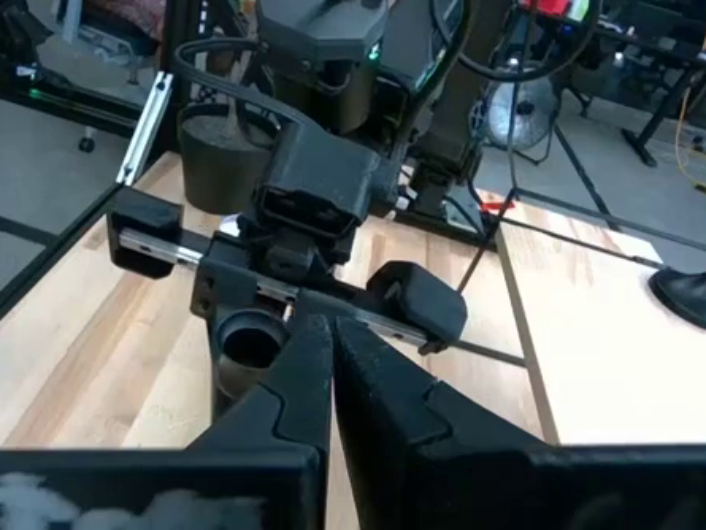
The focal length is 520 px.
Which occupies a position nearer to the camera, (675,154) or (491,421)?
(491,421)

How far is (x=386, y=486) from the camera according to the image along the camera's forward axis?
73 millimetres

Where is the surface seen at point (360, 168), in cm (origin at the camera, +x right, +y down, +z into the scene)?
(0.3, -4.7, 25.4)

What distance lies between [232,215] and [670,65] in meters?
4.38

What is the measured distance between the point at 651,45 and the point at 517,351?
4.11 m

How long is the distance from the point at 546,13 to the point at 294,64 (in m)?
3.87

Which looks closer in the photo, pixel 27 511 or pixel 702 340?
pixel 27 511

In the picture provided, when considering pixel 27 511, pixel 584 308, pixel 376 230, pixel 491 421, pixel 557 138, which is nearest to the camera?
pixel 27 511

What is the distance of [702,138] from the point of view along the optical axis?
4.62 m

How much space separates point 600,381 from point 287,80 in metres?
0.26

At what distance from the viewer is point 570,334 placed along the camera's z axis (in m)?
0.37

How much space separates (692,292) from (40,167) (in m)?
2.15

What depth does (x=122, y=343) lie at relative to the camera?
420mm

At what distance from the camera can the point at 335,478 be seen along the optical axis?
0.39 meters

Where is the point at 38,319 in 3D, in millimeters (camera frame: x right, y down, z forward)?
(-265, 46, 410)

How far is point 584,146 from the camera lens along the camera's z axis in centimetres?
403.8

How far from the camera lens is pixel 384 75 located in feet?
0.95

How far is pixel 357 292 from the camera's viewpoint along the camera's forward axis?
10.34 inches

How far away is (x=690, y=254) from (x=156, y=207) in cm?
339.2

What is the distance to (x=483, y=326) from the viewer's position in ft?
1.95

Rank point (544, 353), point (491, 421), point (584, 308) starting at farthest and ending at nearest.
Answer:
point (584, 308) > point (544, 353) > point (491, 421)

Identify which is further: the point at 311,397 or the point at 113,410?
the point at 113,410

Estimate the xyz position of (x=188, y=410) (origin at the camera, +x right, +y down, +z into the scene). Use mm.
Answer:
(-129, 113, 393)
